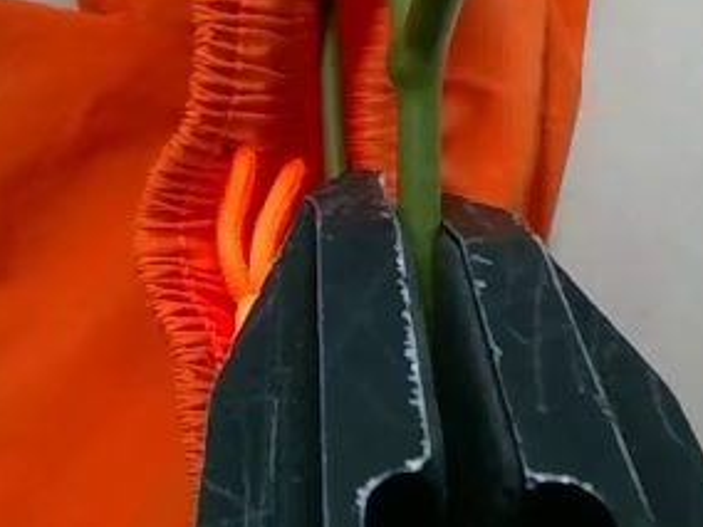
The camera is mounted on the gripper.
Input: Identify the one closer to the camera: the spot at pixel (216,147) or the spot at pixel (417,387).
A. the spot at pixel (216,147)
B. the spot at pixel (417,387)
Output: B
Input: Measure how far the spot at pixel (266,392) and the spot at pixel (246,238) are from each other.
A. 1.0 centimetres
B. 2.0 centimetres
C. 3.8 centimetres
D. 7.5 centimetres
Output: D
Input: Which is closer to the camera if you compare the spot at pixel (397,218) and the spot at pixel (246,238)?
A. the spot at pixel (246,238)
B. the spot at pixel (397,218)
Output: B
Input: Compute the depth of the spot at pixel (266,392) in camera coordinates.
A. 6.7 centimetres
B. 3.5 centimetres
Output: A
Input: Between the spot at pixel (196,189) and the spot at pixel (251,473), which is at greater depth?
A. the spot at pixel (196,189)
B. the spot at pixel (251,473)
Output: A
